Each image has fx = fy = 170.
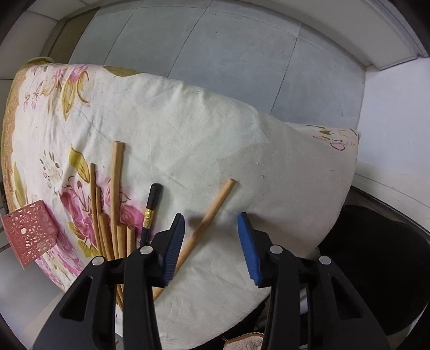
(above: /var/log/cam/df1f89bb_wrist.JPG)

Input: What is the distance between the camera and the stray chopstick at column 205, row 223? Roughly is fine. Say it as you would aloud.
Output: twelve centimetres
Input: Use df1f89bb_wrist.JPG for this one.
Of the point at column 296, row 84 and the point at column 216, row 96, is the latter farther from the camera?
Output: no
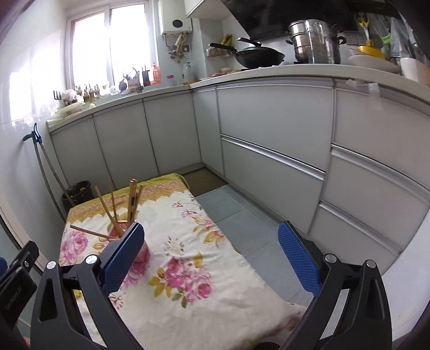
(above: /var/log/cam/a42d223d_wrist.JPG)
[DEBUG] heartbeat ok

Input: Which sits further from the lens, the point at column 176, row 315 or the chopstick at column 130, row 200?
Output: the chopstick at column 130, row 200
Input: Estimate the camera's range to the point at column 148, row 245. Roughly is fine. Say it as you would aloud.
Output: forty-four centimetres
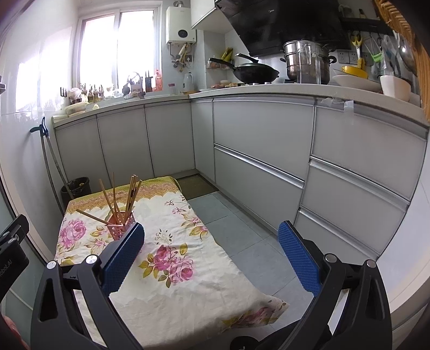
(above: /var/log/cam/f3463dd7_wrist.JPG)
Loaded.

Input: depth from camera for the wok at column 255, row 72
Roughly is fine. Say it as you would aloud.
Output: ninety-two centimetres
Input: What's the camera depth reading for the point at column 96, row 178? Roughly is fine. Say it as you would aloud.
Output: one hundred fifteen centimetres
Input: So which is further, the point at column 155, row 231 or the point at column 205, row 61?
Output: the point at column 205, row 61
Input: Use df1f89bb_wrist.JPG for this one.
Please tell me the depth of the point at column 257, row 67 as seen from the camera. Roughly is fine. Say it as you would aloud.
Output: thirty-seven centimetres
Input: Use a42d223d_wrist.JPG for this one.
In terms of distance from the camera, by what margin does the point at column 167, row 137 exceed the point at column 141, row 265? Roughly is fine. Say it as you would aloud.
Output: ninety-two centimetres
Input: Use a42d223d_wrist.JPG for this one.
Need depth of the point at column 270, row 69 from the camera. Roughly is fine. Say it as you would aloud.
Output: fifty-three centimetres
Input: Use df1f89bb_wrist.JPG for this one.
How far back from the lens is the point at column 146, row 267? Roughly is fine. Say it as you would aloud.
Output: six centimetres
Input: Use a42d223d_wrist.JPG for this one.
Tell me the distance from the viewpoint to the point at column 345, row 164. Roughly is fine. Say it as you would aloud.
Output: forty-two centimetres
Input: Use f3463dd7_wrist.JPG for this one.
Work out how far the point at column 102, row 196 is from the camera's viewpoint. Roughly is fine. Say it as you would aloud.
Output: seventy centimetres
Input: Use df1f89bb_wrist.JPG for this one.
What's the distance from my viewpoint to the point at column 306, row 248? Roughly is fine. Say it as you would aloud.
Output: twelve centimetres
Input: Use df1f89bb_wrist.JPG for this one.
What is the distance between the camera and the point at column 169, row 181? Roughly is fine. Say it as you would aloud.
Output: twelve centimetres
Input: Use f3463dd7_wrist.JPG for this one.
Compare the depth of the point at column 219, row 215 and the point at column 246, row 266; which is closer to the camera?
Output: the point at column 246, row 266
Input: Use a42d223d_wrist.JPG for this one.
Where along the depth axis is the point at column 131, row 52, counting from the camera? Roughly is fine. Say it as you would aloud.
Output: one hundred thirty-four centimetres
